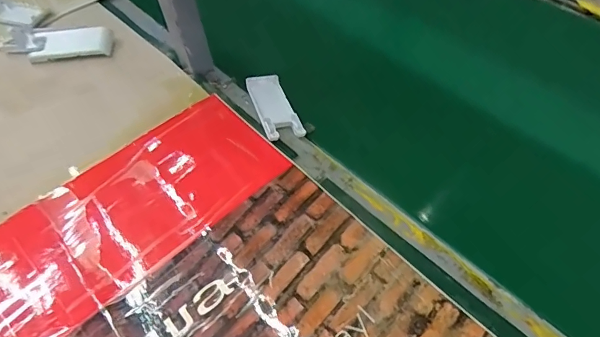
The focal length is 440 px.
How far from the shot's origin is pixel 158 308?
0.369 metres

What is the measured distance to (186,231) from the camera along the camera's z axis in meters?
0.406

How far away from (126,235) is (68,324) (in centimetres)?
8.6

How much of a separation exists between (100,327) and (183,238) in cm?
9.7

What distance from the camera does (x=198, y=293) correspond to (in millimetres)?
374

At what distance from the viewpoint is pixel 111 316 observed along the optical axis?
0.367 m

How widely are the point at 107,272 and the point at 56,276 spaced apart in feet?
0.164

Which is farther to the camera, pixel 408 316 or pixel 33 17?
pixel 33 17

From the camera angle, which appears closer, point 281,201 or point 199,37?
point 281,201

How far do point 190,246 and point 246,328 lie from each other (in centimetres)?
9.1

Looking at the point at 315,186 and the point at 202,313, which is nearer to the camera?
the point at 202,313

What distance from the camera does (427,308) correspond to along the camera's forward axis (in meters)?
0.354

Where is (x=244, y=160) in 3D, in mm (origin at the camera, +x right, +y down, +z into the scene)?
(-57, -9, 451)

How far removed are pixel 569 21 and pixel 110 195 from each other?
1.994 feet

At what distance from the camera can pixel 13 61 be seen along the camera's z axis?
58.9cm

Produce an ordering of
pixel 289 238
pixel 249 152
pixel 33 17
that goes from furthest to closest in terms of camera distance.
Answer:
pixel 33 17 → pixel 249 152 → pixel 289 238

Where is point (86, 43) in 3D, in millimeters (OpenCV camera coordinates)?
(-271, -159, 559)

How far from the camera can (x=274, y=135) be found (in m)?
0.458

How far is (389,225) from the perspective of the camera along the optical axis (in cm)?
40.2

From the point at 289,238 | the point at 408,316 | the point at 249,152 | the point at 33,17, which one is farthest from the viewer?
the point at 33,17

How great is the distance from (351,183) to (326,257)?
0.278ft

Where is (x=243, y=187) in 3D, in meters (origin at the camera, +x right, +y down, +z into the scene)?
(-0.054, 0.018, 0.428)

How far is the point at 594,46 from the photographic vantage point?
1.897 ft
